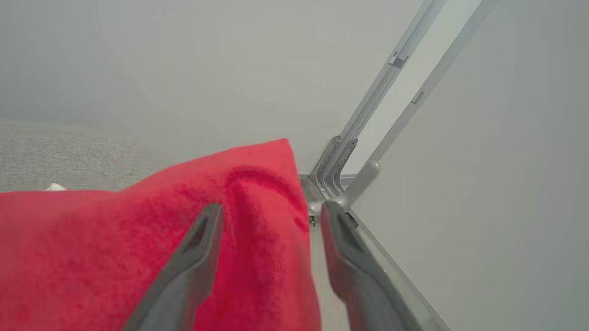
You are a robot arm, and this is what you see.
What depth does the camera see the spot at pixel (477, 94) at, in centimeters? 61.3 cm
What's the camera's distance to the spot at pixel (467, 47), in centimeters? 63.8 cm
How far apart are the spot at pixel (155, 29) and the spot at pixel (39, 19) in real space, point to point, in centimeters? 16.3 cm
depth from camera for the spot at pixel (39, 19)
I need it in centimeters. 39.9 cm
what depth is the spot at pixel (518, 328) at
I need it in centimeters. 52.5 cm
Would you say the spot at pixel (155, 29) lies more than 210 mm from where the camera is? yes
